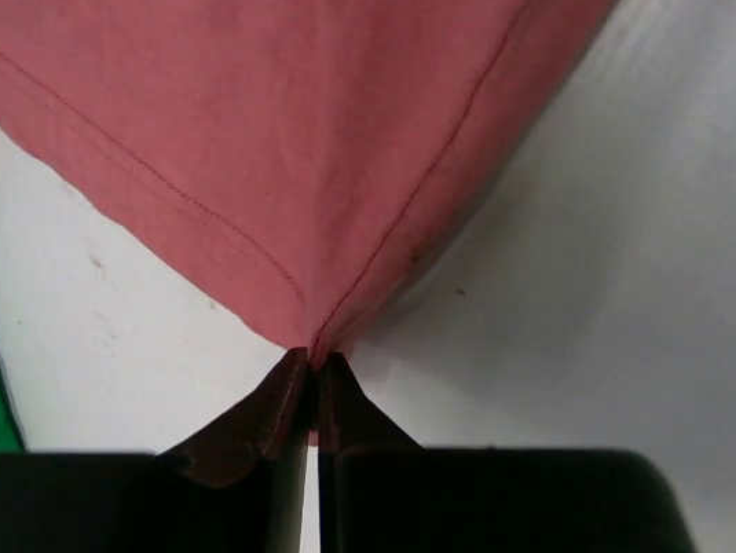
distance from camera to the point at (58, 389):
11.3 inches
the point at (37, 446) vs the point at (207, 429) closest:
the point at (207, 429)
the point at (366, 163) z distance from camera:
5.1 inches
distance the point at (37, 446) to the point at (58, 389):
3.7 inches
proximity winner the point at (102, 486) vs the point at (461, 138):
the point at (102, 486)
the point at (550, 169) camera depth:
4.4 inches
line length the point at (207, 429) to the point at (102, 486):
2.3 inches
